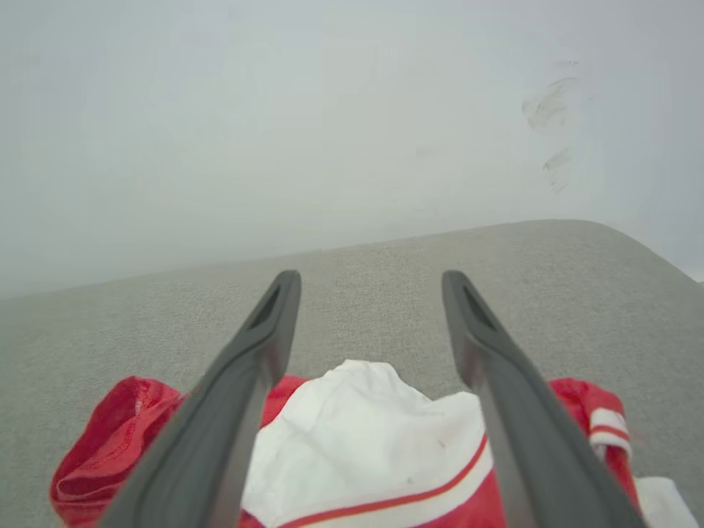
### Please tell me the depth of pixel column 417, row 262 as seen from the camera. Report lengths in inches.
around 15.5 in

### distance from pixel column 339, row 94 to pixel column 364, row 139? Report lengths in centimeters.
around 7.4 cm

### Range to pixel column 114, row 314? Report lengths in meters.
around 0.392 m

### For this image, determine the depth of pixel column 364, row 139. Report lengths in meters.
around 0.542 m

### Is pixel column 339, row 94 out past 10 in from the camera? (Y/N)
Y

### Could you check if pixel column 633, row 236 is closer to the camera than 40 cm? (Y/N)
N

